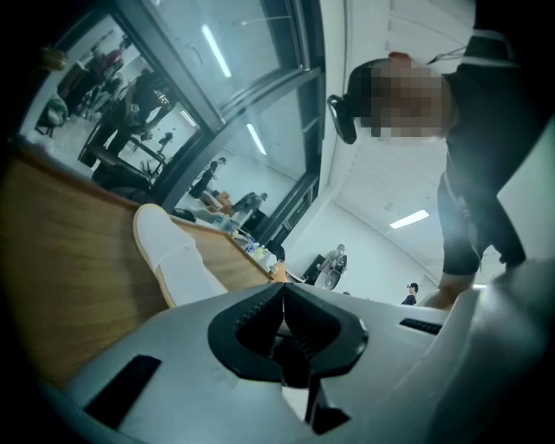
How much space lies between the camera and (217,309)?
0.201 feet

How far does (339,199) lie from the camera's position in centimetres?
378.2

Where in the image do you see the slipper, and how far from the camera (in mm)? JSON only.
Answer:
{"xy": [169, 257], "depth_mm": 174}

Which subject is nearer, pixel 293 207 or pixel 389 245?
pixel 293 207

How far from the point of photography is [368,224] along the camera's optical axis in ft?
11.535

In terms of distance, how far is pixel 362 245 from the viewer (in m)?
3.402

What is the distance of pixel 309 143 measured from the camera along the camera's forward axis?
1.731 meters

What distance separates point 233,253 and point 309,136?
6.089ft

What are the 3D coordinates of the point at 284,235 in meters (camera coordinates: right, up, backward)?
(0.111, -0.326, -3.026)

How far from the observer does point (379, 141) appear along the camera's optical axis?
5.191ft

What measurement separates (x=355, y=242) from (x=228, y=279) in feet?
12.970

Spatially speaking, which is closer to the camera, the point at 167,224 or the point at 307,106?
the point at 167,224

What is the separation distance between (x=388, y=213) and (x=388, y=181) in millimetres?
1086

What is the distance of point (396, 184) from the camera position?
194.4 centimetres

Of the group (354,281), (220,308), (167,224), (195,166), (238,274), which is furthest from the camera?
(354,281)

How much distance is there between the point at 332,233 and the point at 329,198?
1069 millimetres

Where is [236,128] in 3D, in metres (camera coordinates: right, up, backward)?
(-0.238, 0.506, -0.607)

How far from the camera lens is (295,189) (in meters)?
2.240
